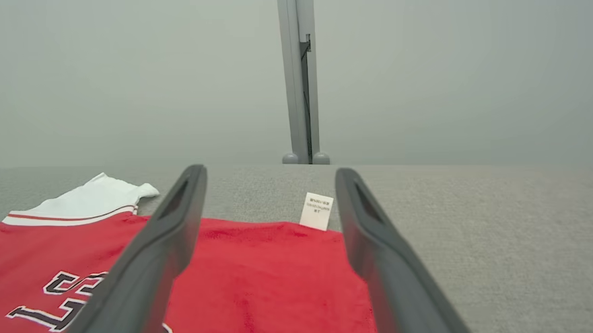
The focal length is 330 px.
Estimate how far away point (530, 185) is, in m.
0.36
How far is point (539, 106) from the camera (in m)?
0.62
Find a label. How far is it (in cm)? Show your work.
Position in the image: (319, 204)
Endpoints: (312, 228), (320, 195)
Span in pixels = sqrt((320 - 312)^2 + (228 - 195)^2) = 34 px
Physical span ≈ 3.1 cm
Depth = focal length * physical span / span in pixels = 330 * 3.1 / 34 = 30.1 cm
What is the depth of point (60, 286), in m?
0.28
